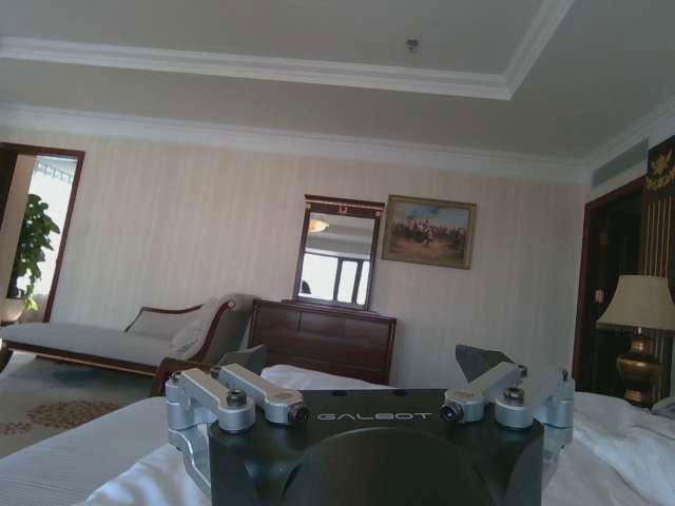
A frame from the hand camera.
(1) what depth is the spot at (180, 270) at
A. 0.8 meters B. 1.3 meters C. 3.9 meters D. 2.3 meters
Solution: C. 3.9 meters
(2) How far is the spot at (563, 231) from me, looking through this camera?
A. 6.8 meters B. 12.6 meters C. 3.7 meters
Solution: C. 3.7 meters
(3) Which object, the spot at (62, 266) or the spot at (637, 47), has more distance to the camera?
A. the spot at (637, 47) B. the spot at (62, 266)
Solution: B. the spot at (62, 266)
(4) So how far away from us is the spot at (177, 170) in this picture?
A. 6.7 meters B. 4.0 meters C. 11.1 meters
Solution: B. 4.0 meters
